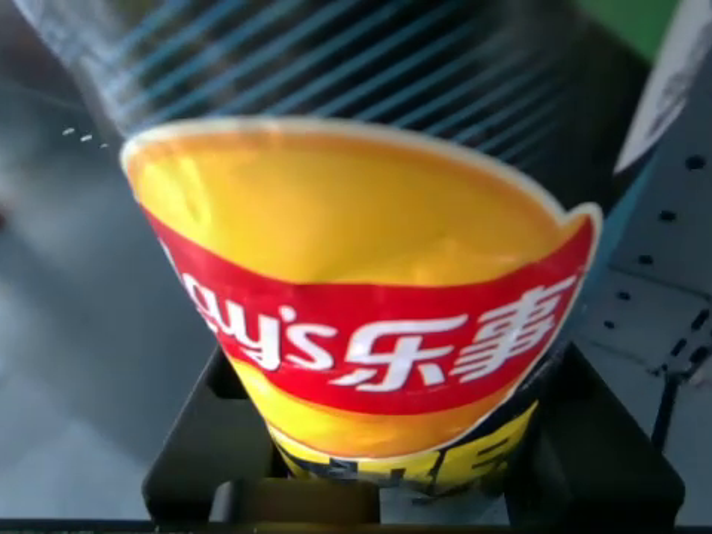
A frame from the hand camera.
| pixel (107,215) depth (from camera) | 40.4 centimeters. |
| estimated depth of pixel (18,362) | 31.5 centimeters. |
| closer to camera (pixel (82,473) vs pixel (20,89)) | Pixel (82,473). |
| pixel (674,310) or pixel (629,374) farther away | Pixel (629,374). |
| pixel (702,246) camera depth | 18.2 centimeters. |
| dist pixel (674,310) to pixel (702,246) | 4.0 centimeters. |
